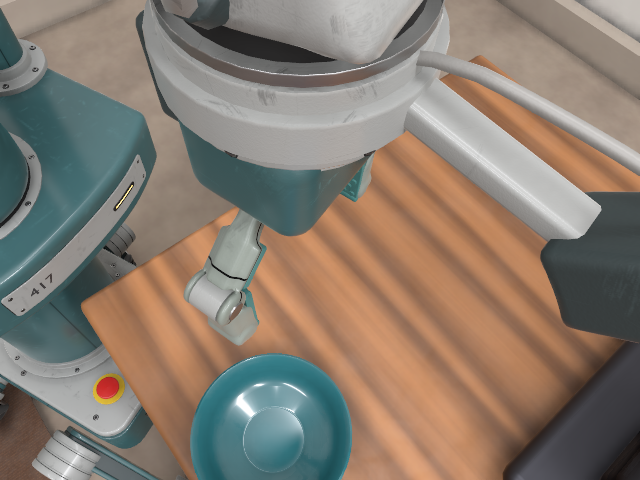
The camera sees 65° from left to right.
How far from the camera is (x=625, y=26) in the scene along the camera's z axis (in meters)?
1.764

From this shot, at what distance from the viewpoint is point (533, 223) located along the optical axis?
0.107 metres

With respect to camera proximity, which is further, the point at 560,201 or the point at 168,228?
the point at 168,228

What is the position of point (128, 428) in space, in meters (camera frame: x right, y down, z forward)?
(-0.293, 0.288, 0.772)

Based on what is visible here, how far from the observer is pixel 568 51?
1893 mm

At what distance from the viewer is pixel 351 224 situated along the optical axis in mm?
602

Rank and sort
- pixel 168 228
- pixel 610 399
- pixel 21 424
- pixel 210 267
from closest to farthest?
pixel 210 267 < pixel 610 399 < pixel 21 424 < pixel 168 228

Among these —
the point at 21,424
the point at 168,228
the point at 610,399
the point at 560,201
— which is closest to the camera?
the point at 560,201

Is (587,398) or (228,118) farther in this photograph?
(587,398)

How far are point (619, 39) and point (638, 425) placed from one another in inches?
67.47

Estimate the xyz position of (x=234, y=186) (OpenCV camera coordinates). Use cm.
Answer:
(-2.3, -1.4, 13.4)

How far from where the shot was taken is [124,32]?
1838mm

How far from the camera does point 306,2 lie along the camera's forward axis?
0.248 ft

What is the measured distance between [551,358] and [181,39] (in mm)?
540

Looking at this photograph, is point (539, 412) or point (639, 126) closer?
point (539, 412)

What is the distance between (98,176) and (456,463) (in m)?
0.459

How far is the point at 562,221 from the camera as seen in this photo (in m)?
0.103

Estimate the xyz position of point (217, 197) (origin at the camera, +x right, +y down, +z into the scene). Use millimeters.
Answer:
(-307, -127, 1513)

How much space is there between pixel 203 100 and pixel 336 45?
3.3cm

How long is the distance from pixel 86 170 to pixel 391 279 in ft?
1.144

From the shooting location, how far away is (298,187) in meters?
0.120

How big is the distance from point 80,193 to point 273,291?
0.224 metres

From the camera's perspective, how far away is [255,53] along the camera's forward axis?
0.304 ft
